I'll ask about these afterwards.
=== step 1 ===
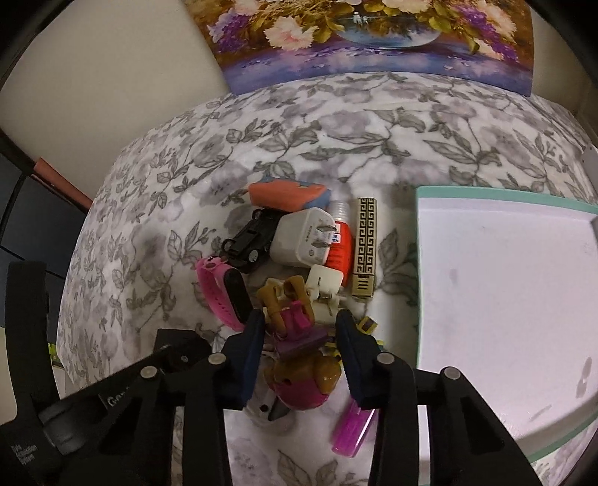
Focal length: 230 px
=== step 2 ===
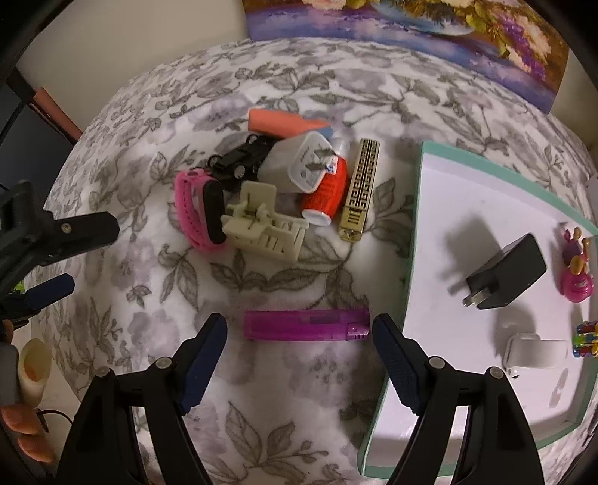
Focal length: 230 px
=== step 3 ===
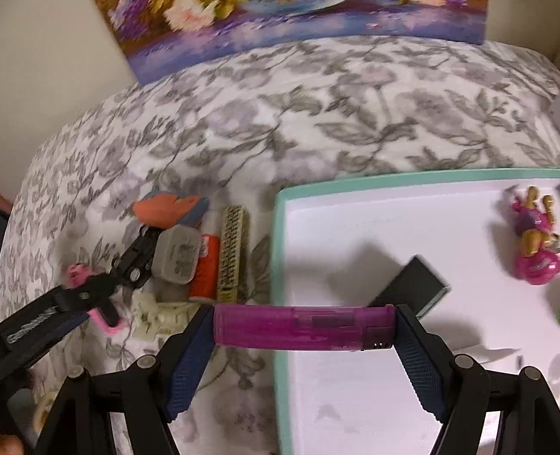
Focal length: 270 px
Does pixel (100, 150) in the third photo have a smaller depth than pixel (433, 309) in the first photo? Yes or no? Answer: No
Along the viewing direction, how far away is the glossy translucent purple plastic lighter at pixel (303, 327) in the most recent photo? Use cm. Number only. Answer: 10.8
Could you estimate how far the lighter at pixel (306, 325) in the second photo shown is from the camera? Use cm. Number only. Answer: 13.2
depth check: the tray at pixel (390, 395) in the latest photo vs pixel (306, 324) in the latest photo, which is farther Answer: tray at pixel (390, 395) in the latest photo
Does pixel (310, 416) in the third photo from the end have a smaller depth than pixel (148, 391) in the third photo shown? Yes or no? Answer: No
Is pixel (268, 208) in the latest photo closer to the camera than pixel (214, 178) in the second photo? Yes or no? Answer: No
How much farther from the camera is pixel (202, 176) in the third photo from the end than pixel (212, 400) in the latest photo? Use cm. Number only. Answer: 11.7
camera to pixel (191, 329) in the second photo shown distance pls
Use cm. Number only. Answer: 15.7
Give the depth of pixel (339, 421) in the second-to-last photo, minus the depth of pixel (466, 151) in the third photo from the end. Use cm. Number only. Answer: -5.6
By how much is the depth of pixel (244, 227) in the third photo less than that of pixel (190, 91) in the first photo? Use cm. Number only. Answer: 18.1
